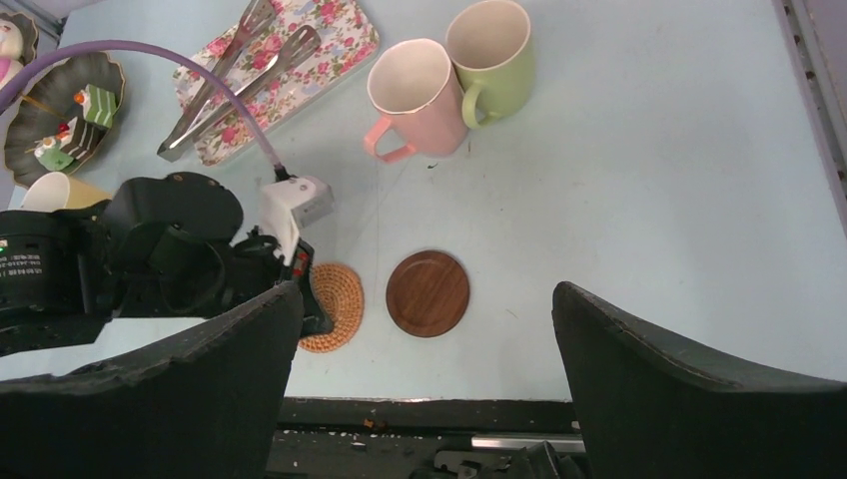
<question>Drawing a vertical line through the pink mug at 413,82, how many of the yellow mug at 57,192 and the pink mug at 413,82 lie strictly to its left in the picture: none or one?</question>
<answer>one</answer>
<question>If the yellow mug at 57,192 is to end up where the pink mug at 413,82 is now, must it go right or left in the camera view?</question>
<answer>right</answer>
